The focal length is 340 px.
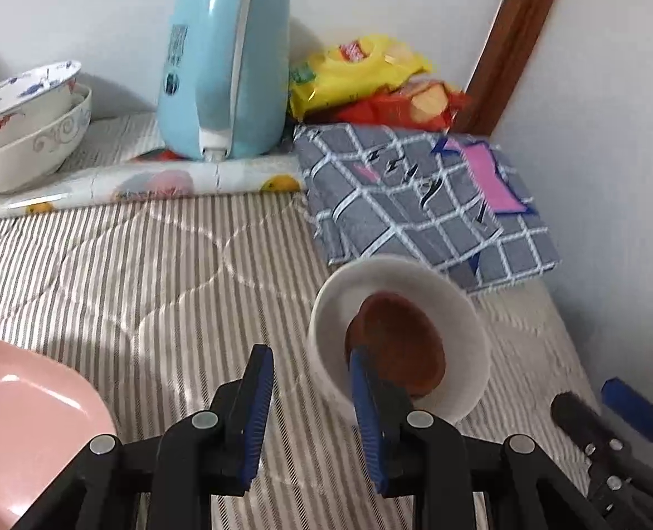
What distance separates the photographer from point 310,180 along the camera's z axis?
0.990 feet

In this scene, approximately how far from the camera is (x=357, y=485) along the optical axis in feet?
0.633

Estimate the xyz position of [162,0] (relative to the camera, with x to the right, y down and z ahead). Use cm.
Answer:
(-19.5, -32.6, 28.9)

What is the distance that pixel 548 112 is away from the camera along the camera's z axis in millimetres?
417

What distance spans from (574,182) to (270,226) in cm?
43.8

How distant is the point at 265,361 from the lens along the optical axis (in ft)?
0.357

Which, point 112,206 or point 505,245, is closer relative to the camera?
point 112,206

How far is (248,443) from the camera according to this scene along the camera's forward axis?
2.86 inches

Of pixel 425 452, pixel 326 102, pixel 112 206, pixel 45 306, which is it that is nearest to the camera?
pixel 425 452

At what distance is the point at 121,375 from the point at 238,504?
0.119 m

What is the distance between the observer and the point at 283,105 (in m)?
0.343

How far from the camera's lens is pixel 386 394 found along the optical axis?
8.8cm

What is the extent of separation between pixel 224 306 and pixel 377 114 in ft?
0.905

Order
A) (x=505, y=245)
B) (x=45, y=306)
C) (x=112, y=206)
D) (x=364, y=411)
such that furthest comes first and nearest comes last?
(x=505, y=245) > (x=112, y=206) > (x=45, y=306) > (x=364, y=411)

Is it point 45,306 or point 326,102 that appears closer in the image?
point 45,306

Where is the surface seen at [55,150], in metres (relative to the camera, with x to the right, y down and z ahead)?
(-0.264, -0.114, 0.245)

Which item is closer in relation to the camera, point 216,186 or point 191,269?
point 191,269

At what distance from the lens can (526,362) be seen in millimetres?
283

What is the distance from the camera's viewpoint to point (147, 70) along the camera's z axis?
0.357 m

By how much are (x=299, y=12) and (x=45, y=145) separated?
347 millimetres

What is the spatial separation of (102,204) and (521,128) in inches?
23.91

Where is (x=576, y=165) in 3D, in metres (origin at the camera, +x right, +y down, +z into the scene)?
(0.370, -0.147, 0.389)

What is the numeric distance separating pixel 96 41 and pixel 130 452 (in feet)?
1.545
